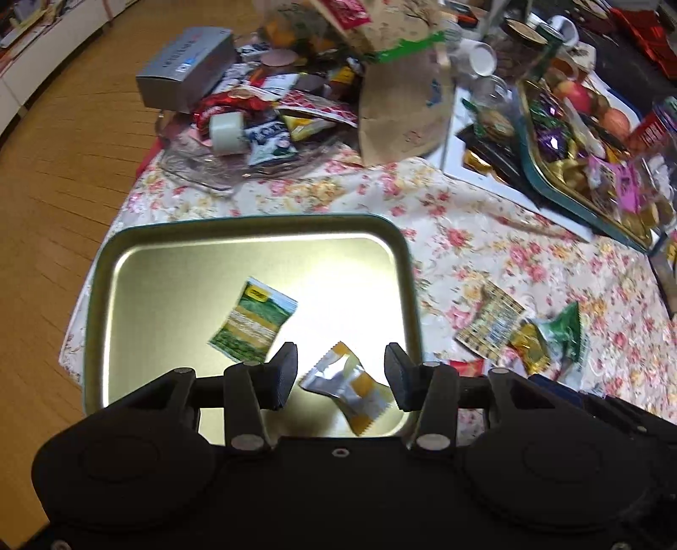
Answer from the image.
how long the green pea packet @ (253, 320) is?
[A] 6.1 inches
[B] 12.8 inches
[C] 27.0 inches
[D] 2.9 inches
Answer: [D]
The silver-and-yellow candy packet @ (347, 387) or the brown paper bag @ (402, 110): which one is farther away from the camera?
[A] the brown paper bag
[B] the silver-and-yellow candy packet
Answer: [A]
Could you estimate how far the grey box @ (186, 70) is from the camera?
[A] 10.7 inches
[B] 39.9 inches
[C] 20.6 inches
[D] 77.0 inches
Answer: [A]
Find the depth of the green pea packet @ (253, 320).
[A] 21.8 inches
[B] 10.4 inches
Answer: [B]
